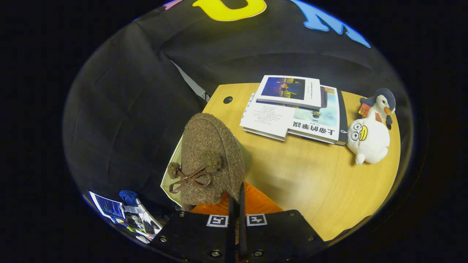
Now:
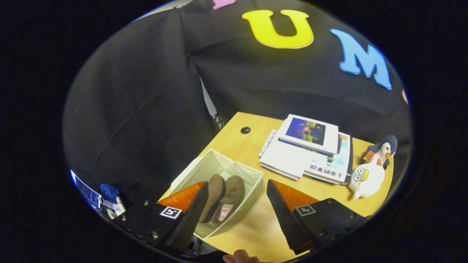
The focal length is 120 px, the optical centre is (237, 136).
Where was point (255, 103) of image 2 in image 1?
[232, 73]
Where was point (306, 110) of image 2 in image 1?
[284, 70]
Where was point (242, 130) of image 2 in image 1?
[225, 101]
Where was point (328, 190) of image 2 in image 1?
[323, 151]
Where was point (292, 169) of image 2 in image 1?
[274, 130]
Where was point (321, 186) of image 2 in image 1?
[314, 147]
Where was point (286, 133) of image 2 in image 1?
[262, 93]
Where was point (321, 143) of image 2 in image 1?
[301, 97]
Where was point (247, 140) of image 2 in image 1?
[230, 109]
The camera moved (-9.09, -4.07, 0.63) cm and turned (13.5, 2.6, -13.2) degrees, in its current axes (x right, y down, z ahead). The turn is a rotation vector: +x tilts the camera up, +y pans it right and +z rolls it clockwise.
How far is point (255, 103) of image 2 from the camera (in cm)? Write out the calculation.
Match in image 1: (232, 73)
Lens distortion: too large to triangulate
Depth by eye ~ 72.7 cm
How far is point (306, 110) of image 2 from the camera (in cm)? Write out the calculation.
Match in image 1: (284, 70)
Lens distortion: too large to triangulate
Depth by eye ~ 55.9 cm
